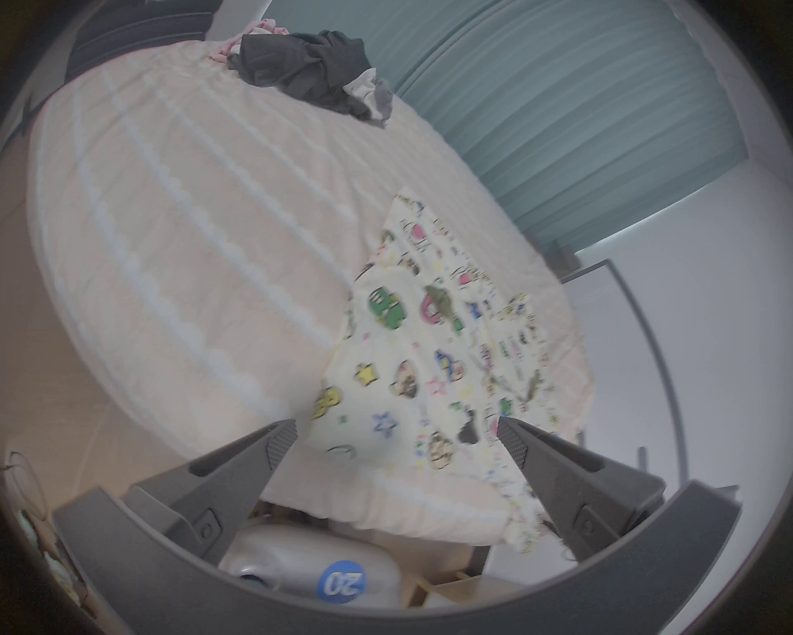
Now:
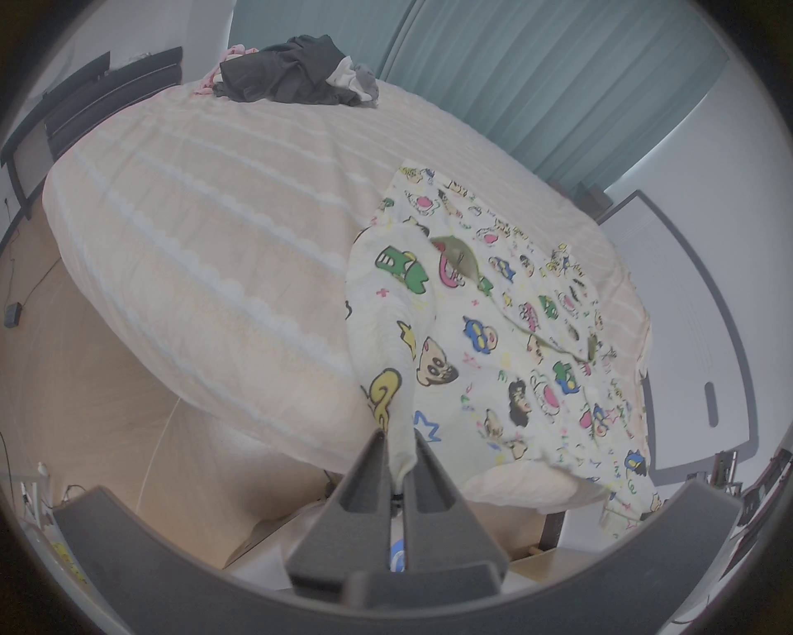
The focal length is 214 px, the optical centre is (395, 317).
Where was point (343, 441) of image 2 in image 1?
[291, 495]
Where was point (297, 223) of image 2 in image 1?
[271, 264]
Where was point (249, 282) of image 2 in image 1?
[211, 331]
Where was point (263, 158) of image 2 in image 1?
[251, 166]
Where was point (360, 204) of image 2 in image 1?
[341, 249]
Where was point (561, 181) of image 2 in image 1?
[536, 235]
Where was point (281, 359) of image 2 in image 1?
[238, 421]
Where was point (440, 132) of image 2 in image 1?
[437, 169]
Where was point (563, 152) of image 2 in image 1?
[546, 209]
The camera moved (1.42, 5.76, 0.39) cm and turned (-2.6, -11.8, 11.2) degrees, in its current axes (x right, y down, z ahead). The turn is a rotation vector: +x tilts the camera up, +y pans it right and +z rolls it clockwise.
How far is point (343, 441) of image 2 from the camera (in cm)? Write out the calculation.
Match in image 1: (291, 495)
Lens distortion: too large to triangulate
Depth by eye ≈ 15.3 cm
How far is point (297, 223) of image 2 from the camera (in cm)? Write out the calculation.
Match in image 1: (271, 264)
Lens distortion: too large to triangulate
Depth by eye ≈ 20.0 cm
